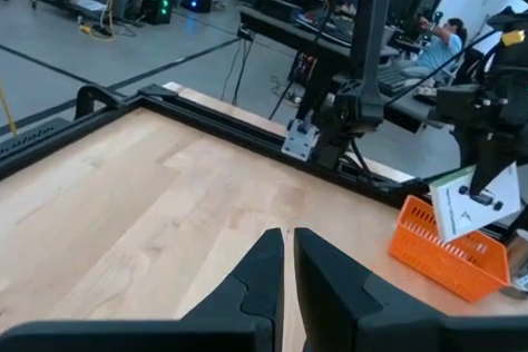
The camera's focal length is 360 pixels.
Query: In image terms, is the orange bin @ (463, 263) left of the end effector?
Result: no
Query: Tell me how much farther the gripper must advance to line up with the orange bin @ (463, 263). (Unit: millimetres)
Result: approx. 297 mm
